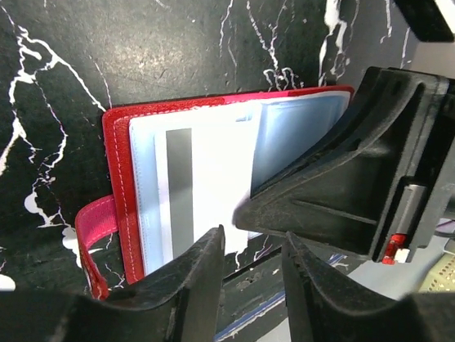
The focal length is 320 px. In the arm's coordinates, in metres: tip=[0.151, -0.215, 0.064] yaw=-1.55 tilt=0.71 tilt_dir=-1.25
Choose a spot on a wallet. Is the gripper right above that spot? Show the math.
Wallet: pixel (188, 158)
Spot straight below the gripper: (204, 190)
Error right in the picture ≈ -0.006 m
Error up in the picture ≈ 0.021 m
Picture right, in the arm's axes = (cos(yaw), sin(yaw)) = (cos(-1.55), sin(-1.55)) = (0.021, -1.000)
Picture up, in the arm's axes = (-sin(yaw), cos(yaw)) = (1.000, 0.021)
Move = error right · picture right + error up · picture up = -0.006 · (0.021, -1.000) + 0.021 · (1.000, 0.021) = (0.021, 0.006) m
Target = tip + move = (0.151, -0.215) + (0.021, 0.006) = (0.172, -0.209) m
Length of the move = √(0.021² + 0.006²) = 0.022 m
Lined up (within 0.02 m)? 0.022 ≥ 0.02, so no
